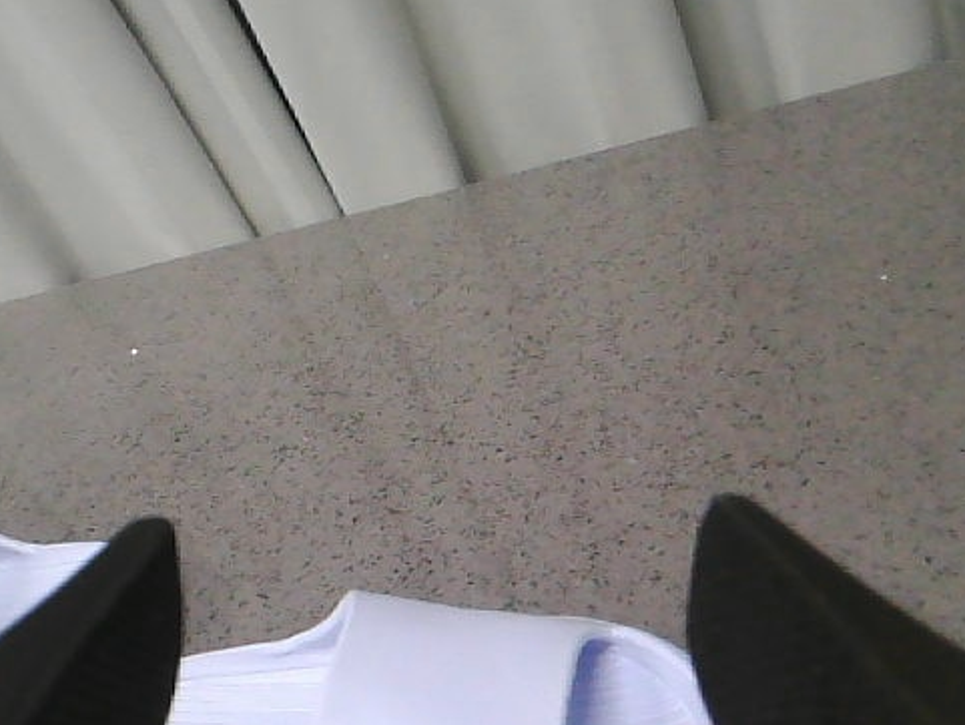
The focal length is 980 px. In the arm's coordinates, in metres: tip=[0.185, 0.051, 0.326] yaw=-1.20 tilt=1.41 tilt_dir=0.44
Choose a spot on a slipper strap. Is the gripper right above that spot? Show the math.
Slipper strap: pixel (452, 723)
Where the gripper would land: below the picture
Gap right in the picture ≈ -0.057 m
Gap up in the picture ≈ 0.102 m
Picture right, in the arm's axes = (cos(yaw), sin(yaw)) = (cos(-1.20), sin(-1.20)) = (0.362, -0.932)
Picture up, in the arm's axes = (-sin(yaw), cos(yaw)) = (0.932, 0.362)
Move = gap right * picture right + gap up * picture up = -0.057 * (0.362, -0.932) + 0.102 * (0.932, 0.362) = (0.074, 0.090) m
Goal = tip + move = (0.185, 0.051) + (0.074, 0.090) = (0.259, 0.141) m
Length of the move = sqrt(0.074^2 + 0.090^2) = 0.117 m
Lined up (within 0.02 m)? 0.117 >= 0.02, so no
